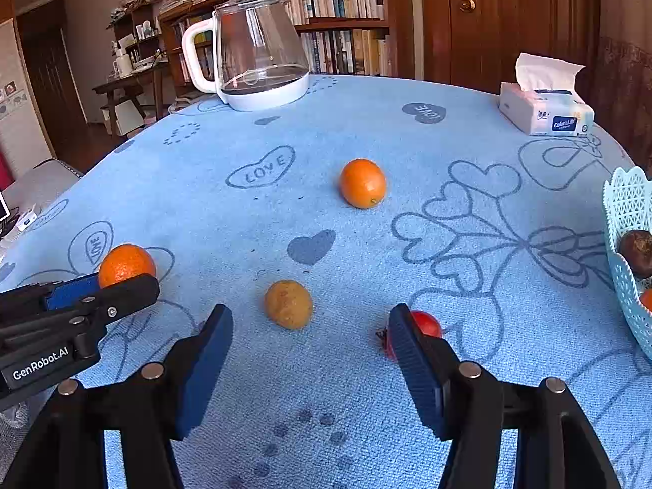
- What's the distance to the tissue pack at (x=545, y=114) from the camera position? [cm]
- Roughly 28.5 cm
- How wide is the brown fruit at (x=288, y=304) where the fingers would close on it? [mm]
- Roughly 29 mm
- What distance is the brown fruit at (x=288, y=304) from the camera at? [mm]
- Roughly 162 mm
